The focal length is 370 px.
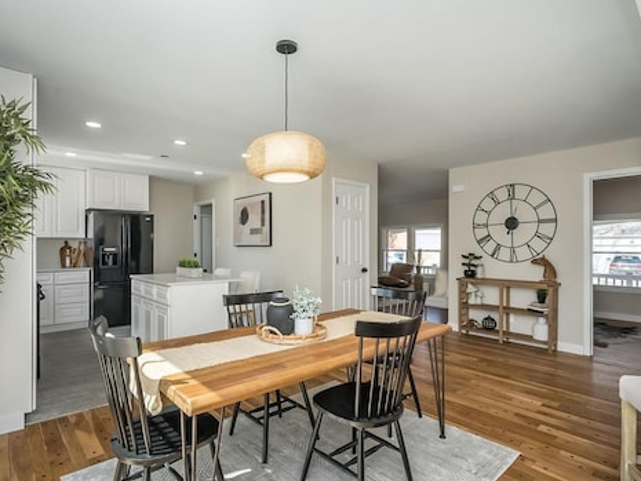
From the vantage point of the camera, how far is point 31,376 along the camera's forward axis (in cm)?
246

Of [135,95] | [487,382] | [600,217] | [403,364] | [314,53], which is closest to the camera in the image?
[403,364]

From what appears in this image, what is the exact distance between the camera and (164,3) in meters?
1.78

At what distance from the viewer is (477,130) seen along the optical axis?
3.86 metres

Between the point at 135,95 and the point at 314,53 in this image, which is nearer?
the point at 314,53

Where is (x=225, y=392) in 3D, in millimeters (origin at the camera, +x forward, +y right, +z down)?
(1382, -360, 570)

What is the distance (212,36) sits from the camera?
82.2 inches

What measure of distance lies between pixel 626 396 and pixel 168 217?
21.3ft

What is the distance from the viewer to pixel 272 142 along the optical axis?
2119mm

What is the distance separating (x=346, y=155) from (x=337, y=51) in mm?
2603

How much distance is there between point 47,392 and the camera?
9.86 ft

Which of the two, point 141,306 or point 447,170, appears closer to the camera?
point 141,306

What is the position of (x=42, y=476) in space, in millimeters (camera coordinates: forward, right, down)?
(1921, -1501, 1269)

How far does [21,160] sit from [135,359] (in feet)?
6.24

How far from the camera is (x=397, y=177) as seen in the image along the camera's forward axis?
6.50 m

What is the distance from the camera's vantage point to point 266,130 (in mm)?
3800

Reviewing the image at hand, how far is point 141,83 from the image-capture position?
8.81ft

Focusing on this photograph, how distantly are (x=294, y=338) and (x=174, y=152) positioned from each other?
3.55 metres

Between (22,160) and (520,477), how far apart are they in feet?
11.7

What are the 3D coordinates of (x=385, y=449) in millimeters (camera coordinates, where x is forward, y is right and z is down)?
(2336, 394, 1297)

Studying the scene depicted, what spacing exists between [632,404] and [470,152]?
3452mm

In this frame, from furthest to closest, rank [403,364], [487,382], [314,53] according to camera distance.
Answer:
[487,382] → [314,53] → [403,364]
